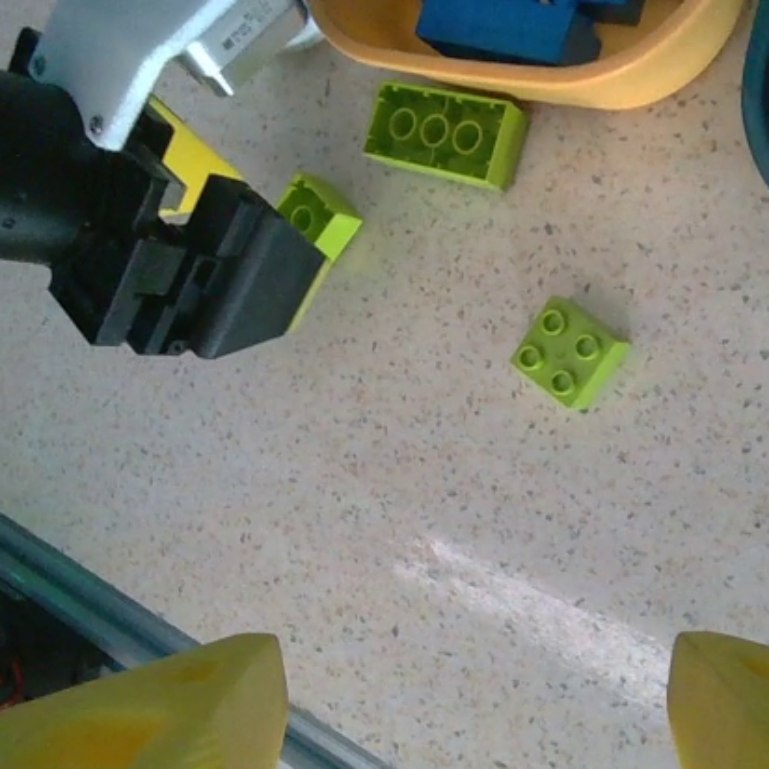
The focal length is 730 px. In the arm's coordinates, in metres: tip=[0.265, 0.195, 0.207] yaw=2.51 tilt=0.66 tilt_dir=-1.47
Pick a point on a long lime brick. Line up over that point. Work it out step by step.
Long lime brick: at (445, 133)
Going straight down, the gripper lands at: (720, 496)
Offset right in the image ≈ -0.099 m
Offset up in the image ≈ 0.144 m
Image right, in the arm's axes = (cos(yaw), sin(yaw)) = (cos(2.51), sin(2.51)) = (-0.807, 0.590)
Image up, in the arm's axes = (-sin(yaw), cos(yaw)) = (-0.590, -0.807)
Move = offset right × image right + offset up × image up = -0.099 × (-0.807, 0.590) + 0.144 × (-0.590, -0.807) = (-0.005, -0.175) m
New position = tip + move = (0.265, 0.195) + (-0.005, -0.175) = (0.260, 0.020) m
Length of the move = √((-0.005)² + (-0.175)²) = 0.175 m
Already lined up (within 0.02 m)? 0.175 ≥ 0.02, so no
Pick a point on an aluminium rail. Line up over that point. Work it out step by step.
Aluminium rail: at (73, 594)
Going straight down, the gripper lands at: (720, 496)
Offset right in the image ≈ -0.388 m
Offset up in the image ≈ -0.082 m
Image right, in the arm's axes = (cos(yaw), sin(yaw)) = (cos(2.51), sin(2.51)) = (-0.807, 0.590)
Image up, in the arm's axes = (-sin(yaw), cos(yaw)) = (-0.590, -0.807)
Move = offset right × image right + offset up × image up = -0.388 × (-0.807, 0.590) + (-0.082) × (-0.590, -0.807) = (0.361, -0.163) m
New position = tip + move = (0.265, 0.195) + (0.361, -0.163) = (0.626, 0.032) m
Length of the move = √(0.361² + (-0.163)²) = 0.396 m
Already lined up (within 0.02 m)? 0.396 ≥ 0.02, so no
